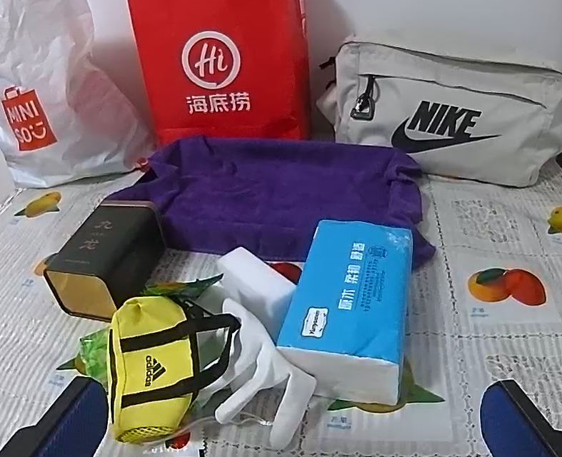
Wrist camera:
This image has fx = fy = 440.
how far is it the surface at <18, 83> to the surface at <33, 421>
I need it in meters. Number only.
0.459
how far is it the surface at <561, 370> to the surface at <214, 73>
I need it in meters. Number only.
0.551
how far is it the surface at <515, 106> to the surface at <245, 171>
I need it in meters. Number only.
0.385
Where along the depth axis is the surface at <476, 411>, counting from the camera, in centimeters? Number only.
28.7
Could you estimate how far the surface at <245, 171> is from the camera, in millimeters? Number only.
614
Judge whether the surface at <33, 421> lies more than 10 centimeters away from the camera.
yes
